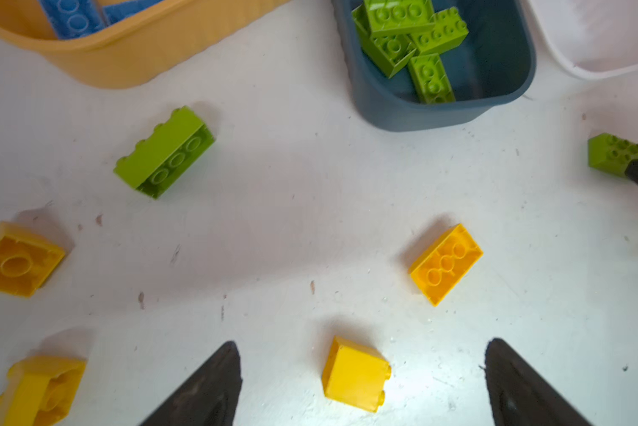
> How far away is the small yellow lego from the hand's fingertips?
12.1 cm
